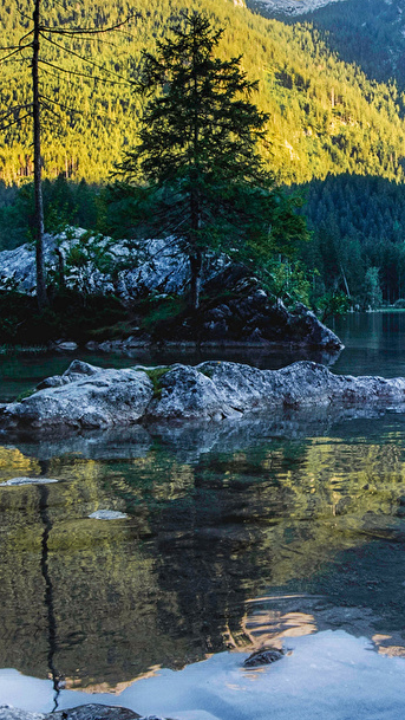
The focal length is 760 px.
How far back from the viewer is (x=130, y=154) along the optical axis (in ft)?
82.4

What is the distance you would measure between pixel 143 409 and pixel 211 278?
18006 mm

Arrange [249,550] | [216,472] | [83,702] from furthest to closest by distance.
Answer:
[216,472]
[249,550]
[83,702]

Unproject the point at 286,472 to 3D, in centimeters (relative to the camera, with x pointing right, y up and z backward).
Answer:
(107, -140, -969)

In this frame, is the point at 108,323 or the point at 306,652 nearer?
the point at 306,652

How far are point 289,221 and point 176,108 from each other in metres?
6.06

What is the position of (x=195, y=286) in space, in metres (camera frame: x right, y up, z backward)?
(-0.23, 2.49, -25.35)

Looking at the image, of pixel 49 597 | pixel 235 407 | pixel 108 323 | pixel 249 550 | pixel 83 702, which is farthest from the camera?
pixel 108 323

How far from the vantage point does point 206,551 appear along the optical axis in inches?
261

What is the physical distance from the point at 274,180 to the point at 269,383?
12926 mm

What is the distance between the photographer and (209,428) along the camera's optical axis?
541 inches

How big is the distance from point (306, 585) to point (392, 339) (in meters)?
35.5

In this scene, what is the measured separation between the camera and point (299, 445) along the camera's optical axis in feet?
38.3

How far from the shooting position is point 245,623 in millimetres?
5189

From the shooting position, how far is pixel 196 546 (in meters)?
6.77

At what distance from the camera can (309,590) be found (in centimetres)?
575

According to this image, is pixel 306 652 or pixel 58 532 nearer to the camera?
pixel 306 652

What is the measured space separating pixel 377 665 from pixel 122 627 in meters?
1.63

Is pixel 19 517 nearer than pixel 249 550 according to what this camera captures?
No

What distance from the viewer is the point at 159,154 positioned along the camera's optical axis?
24414 mm

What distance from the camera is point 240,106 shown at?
24456 mm

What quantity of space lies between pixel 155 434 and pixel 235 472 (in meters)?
3.51

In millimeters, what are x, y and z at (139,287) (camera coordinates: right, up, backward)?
(-2773, 3235, -33509)
